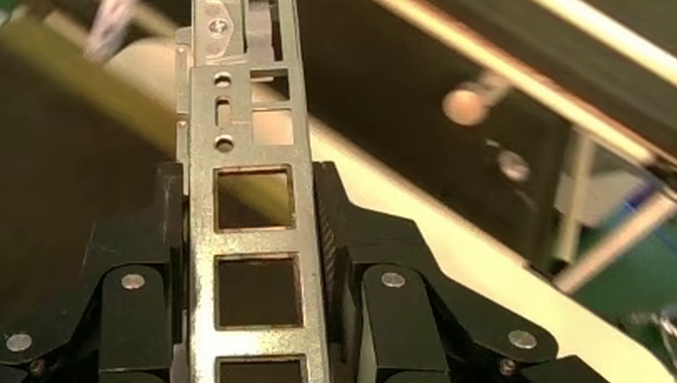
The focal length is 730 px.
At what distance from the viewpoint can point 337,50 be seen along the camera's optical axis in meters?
1.491

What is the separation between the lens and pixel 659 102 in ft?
3.344

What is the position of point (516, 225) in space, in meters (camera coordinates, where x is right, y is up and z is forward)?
(0.327, -0.064, 1.460)

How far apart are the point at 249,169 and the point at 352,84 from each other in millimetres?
1299

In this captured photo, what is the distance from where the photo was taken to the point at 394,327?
0.114 meters

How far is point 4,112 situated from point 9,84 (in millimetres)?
30

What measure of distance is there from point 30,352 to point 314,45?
1.391 metres

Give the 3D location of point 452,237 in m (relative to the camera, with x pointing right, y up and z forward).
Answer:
(0.101, -0.042, 0.698)

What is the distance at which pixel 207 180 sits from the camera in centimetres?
15.6

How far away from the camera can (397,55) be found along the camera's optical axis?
161.0cm

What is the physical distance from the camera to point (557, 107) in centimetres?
104.9

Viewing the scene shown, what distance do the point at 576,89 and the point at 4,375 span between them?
1.009 meters

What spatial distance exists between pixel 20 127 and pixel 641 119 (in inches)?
31.73

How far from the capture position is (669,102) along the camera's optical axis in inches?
40.20

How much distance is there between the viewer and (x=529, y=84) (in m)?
1.040

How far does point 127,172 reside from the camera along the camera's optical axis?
516 millimetres

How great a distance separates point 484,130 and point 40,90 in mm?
1205

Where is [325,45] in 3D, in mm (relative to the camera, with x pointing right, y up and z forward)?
(-30, 295, 1482)
